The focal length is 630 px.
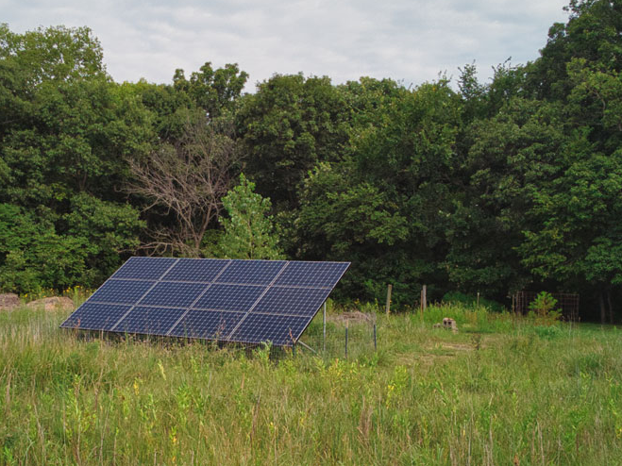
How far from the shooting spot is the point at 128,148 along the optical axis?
24912 mm

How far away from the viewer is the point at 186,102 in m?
28.7

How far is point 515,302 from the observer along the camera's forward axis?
21.6 metres

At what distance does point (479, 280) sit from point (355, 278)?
14.5 feet

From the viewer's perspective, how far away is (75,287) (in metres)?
23.3

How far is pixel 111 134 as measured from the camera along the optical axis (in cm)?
2447

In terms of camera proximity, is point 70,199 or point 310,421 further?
point 70,199

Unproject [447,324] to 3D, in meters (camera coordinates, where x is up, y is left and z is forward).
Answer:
(-2.16, -3.15, 15.36)

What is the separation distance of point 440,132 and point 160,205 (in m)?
11.3

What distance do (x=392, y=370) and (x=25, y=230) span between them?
59.9 ft

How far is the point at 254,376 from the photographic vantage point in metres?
6.25

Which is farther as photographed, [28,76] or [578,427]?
[28,76]

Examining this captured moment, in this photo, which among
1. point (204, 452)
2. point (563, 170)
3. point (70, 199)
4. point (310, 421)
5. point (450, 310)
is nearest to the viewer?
point (204, 452)

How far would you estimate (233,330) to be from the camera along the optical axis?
9154 mm

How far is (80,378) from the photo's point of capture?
5.52 m

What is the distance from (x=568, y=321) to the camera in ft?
69.3

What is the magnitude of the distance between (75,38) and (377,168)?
22.3 m

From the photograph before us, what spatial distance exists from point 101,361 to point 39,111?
2000cm

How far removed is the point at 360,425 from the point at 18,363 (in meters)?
3.80

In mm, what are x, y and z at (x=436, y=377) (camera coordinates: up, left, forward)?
(-1562, -1321, 6956)

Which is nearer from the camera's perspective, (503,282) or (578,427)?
(578,427)

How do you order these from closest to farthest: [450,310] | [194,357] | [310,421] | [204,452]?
[204,452] < [310,421] < [194,357] < [450,310]

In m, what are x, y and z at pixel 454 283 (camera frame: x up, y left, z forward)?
(-1.85, -5.01, 23.51)
